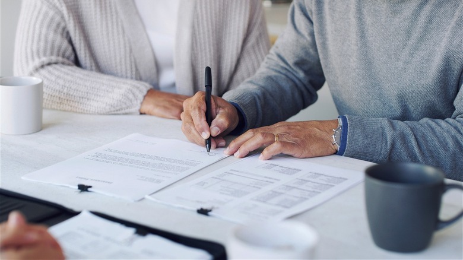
camera-to-white document at pixel (x=260, y=188) distance: 1.16 m
the black ballpoint pen at pixel (x=208, y=103) distance from lens: 1.39 m
nearer to lens (the surface at (x=386, y=143) / the surface at (x=357, y=86)): the surface at (x=386, y=143)
measured depth of the surface at (x=52, y=214): 1.08 m
the surface at (x=370, y=10) depth (from camera): 1.51 m
